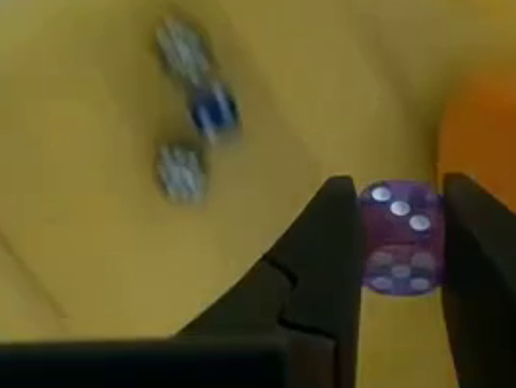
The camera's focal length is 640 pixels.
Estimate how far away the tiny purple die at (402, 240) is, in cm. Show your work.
Actual span: about 1.9 cm
Edge pixels: (399, 180), (405, 296)
Apparent span = sqrt((405 - 399)^2 + (296 - 180)^2) = 116 px
Depth = focal length * actual span / apparent span = 640 * 1.9 / 116 = 10.5 cm
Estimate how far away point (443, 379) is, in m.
0.238
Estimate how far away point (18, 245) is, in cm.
19.5
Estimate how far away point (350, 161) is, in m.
0.222
